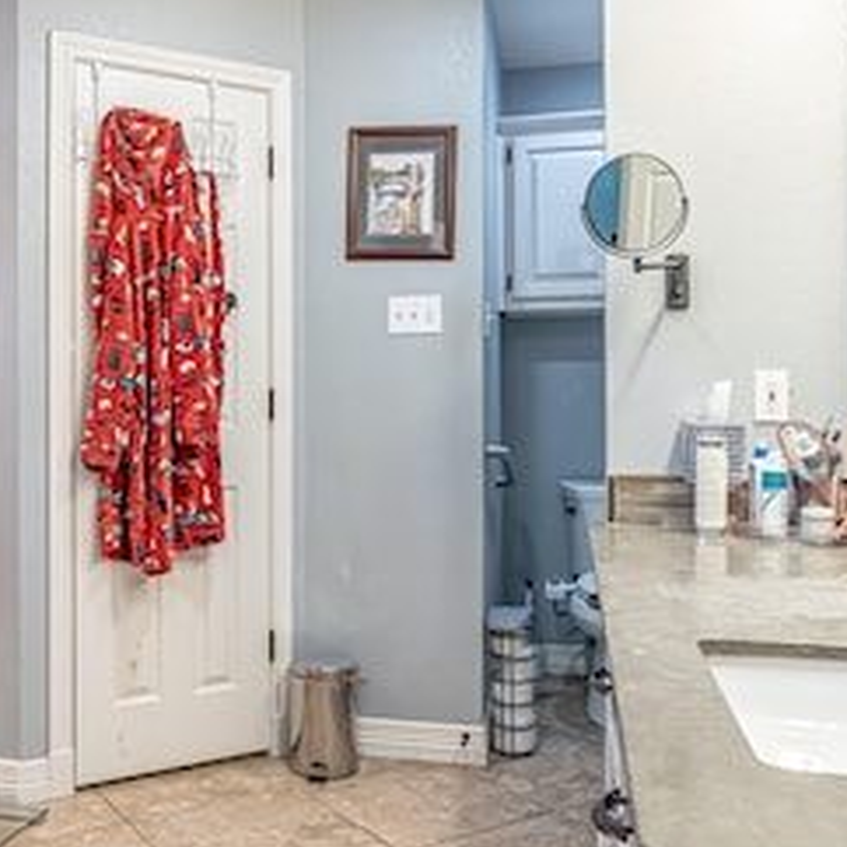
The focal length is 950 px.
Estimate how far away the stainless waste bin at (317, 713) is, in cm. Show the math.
Endpoints: (318, 659), (322, 781)
Real size ~ 36.2 cm
Apparent size = sqrt((322 - 318)**2 + (781 - 659)**2) = 122 px
Depth = focal length * real size / apparent size = 950 * 36.2 / 122 = 281.9 cm
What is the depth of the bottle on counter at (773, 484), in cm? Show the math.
Endpoints: (770, 442), (770, 537)
Real size ~ 19.2 cm
Apparent size = 537 - 442 = 95 px
Depth = focal length * real size / apparent size = 950 * 19.2 / 95 = 192.0 cm
